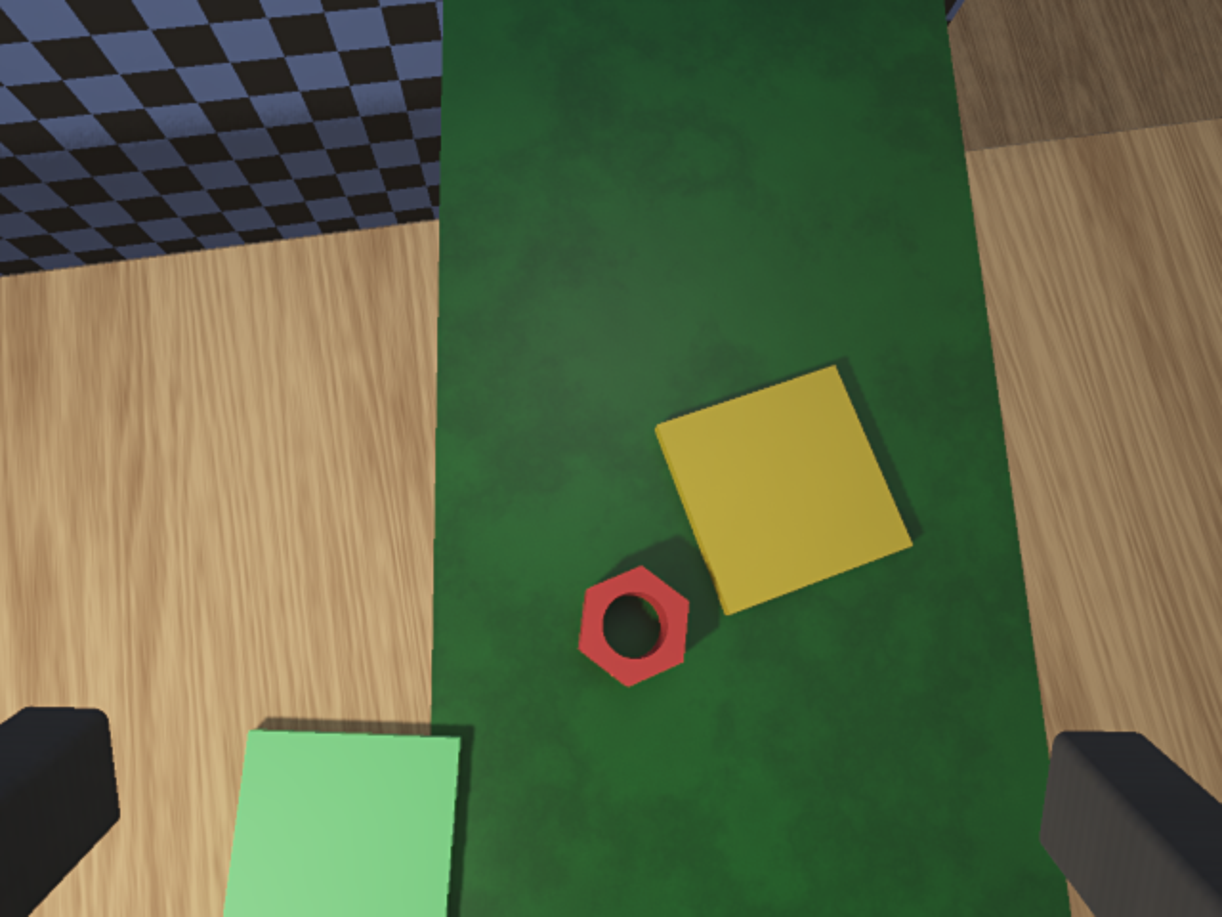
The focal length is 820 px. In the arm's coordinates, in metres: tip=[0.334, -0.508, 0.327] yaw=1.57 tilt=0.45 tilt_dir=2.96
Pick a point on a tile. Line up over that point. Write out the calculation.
Tile: at (344, 826)
Where the gripper would land: (554, 685)
Gap right in the image ≈ -0.073 m
Gap up in the image ≈ -0.050 m
Image right, in the arm's axes = (cos(yaw), sin(yaw)) = (cos(1.57), sin(1.57)) = (0.001, 1.000)
Image up, in the arm's axes = (-sin(yaw), cos(yaw)) = (-1.000, 0.001)
Move = gap right × image right + gap up × image up = -0.073 × (0.001, 1.000) + (-0.050) × (-1.000, 0.001) = (0.050, -0.073) m
Goal = tip + move = (0.334, -0.508) + (0.050, -0.073) = (0.384, -0.581) m
Length of the move = √(0.050² + (-0.073)²) = 0.088 m
Lined up before moving (within 0.02 m)? 0.088 ≥ 0.02, so no
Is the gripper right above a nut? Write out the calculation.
Nut: at (667, 616)
Where the gripper would land: (554, 685)
Gap right in the image ≈ 0.041 m
Gap up in the image ≈ 0.026 m
Image right, in the arm's axes = (cos(yaw), sin(yaw)) = (cos(1.57), sin(1.57)) = (0.001, 1.000)
Image up, in the arm's axes = (-sin(yaw), cos(yaw)) = (-1.000, 0.001)
Move = gap right × image right + gap up × image up = 0.041 × (0.001, 1.000) + 0.026 × (-1.000, 0.001) = (-0.026, 0.041) m
Goal = tip + move = (0.334, -0.508) + (-0.026, 0.041) = (0.308, -0.467) m
Length of the move = √((-0.026)² + 0.041²) = 0.049 m
Lined up (within 0.02 m)? 0.049 ≥ 0.02, so no
